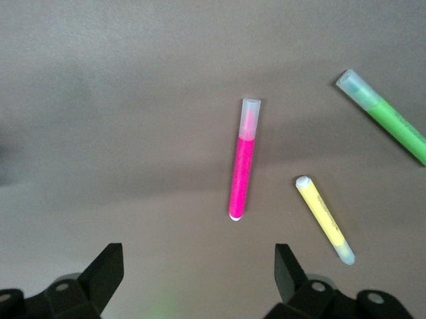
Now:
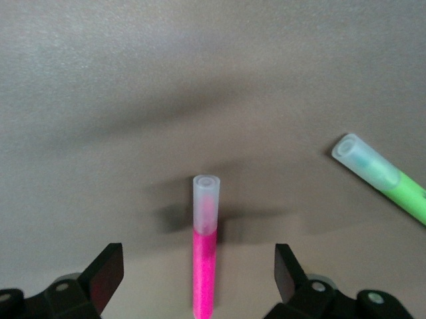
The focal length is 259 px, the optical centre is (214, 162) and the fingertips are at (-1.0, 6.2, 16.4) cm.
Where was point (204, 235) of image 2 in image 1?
[246, 139]
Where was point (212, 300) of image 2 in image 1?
[244, 201]
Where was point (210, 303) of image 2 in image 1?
[243, 201]
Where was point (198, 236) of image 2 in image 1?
[241, 141]
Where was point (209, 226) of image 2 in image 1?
[251, 133]
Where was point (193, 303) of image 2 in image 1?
[230, 203]
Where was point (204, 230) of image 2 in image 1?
[246, 136]
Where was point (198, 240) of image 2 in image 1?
[241, 144]
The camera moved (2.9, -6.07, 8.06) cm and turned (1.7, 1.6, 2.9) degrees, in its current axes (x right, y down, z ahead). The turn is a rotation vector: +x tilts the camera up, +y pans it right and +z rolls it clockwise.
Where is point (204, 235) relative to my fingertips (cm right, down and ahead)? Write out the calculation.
Same point in image 1: (246, 139)
Lens distortion: small
With the camera's turn undone = (246, 139) rotated by (-1.7, -1.6, -2.9) degrees = (238, 145)
Parallax in y = 145 - 235 = -90 px
Pixels from centre = 145 - 162 = -17 px
Depth = (focal length · move down - pixels from centre · move ahead) / parallax = (259 · (-6.07) - (-17) · 8.06) / (-90) = (-1572.13 - (-137.02)) / (-90) = -1435.11 / (-90) = 15.9 cm
Right of the camera = (x - centre x) · depth / focal length = (204 - 214) · 15.9 / 259 = -0.6 cm
Down from the camera = (y - centre y) · depth / focal length = (235 - 162) · 15.9 / 259 = 4.5 cm
Offset = (right, down, depth) - fingertips = (-0.6, 4.5, 15.9) - (-1.0, 6.2, 16.4) = (0.4, -1.7, -0.5) cm
Between the fingers? maybe
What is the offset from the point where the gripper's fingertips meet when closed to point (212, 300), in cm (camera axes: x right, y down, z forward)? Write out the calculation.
Same point in image 1: (244, 201)
Lens distortion: small
With the camera's turn undone = (244, 201) rotated by (-1.7, -1.6, -2.9) degrees = (239, 207)
Parallax in y = 207 - 300 = -93 px
Pixels from centre = 207 - 162 = 45 px
Depth = (focal length · move down - pixels from centre · move ahead) / parallax = (259 · (-6.07) - 45 · 8.06) / (-93) = (-1572.13 - 362.7) / (-93) = -1934.83 / (-93) = 20.8 cm
Right of the camera ≈ -0.2 cm
Down from the camera ≈ 11.3 cm
Offset = (right, down, depth) - fingertips = (-0.2, 11.3, 20.8) - (-1.0, 6.2, 16.4) = (0.8, 5.1, 4.4) cm
Between the fingers? no
